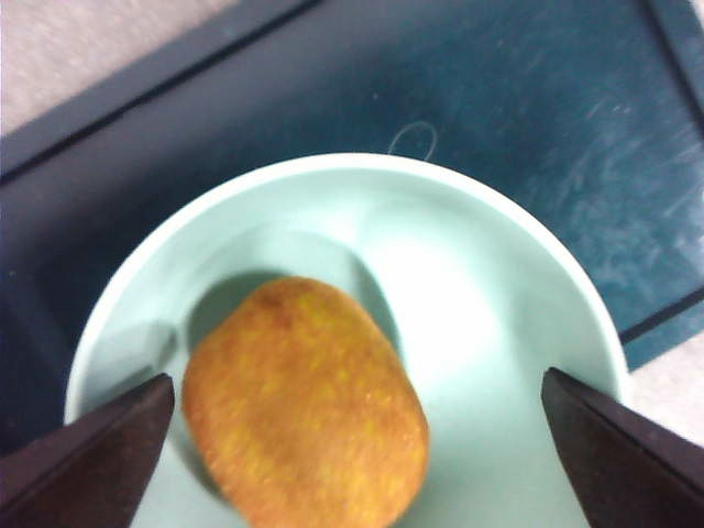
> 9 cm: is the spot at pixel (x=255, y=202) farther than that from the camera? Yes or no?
yes
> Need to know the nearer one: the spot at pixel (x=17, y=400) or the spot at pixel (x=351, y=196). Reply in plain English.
In the depth comparison of the spot at pixel (x=17, y=400) and the spot at pixel (x=351, y=196), the closer one is the spot at pixel (x=351, y=196).
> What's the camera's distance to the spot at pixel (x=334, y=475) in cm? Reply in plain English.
The z-distance from the camera to the spot at pixel (x=334, y=475) is 11.9 cm.
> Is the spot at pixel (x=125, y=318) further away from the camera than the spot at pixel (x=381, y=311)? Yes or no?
no
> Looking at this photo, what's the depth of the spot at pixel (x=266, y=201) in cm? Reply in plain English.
Along the camera's viewing axis, the spot at pixel (x=266, y=201) is 12.3 cm out.
